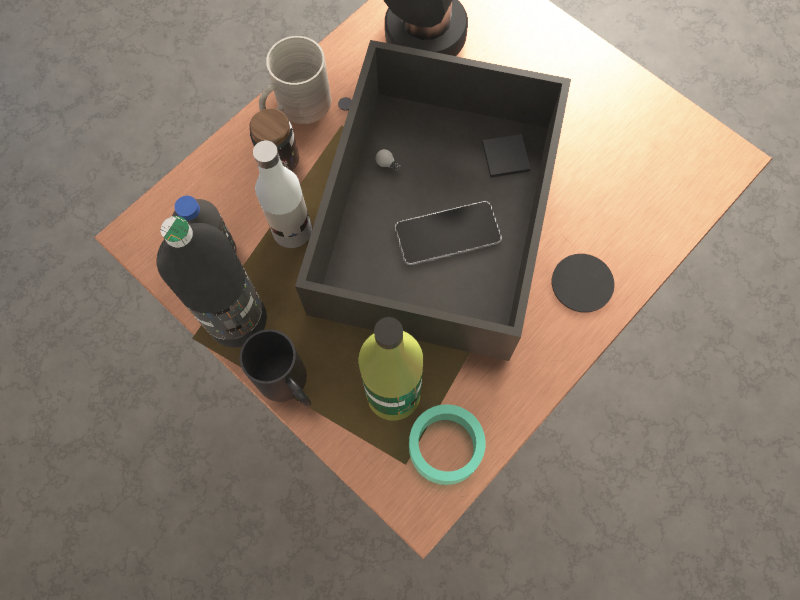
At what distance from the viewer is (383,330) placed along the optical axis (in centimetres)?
77.7

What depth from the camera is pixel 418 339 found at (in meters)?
1.081

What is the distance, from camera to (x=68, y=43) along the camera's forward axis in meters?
2.053

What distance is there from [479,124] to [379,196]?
0.665ft

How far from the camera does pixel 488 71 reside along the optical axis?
1.101 meters

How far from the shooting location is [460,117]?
1.205 metres

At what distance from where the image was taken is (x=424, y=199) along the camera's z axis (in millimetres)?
1157

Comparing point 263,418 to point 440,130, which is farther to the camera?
point 263,418

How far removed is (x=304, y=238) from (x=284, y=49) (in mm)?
295

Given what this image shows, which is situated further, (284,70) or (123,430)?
(123,430)

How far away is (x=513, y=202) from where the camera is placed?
1.154 meters

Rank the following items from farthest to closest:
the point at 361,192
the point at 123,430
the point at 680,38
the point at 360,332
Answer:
the point at 680,38 → the point at 123,430 → the point at 361,192 → the point at 360,332

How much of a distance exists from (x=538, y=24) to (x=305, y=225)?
1.774 ft

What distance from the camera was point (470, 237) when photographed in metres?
1.127

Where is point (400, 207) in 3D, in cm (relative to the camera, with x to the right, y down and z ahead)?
(0.1, -14.1, 115.3)

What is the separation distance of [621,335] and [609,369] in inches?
3.50

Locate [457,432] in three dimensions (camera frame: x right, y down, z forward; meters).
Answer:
(0.079, 0.183, 1.042)

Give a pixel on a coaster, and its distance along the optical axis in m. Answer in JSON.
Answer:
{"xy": [583, 283], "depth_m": 1.109}
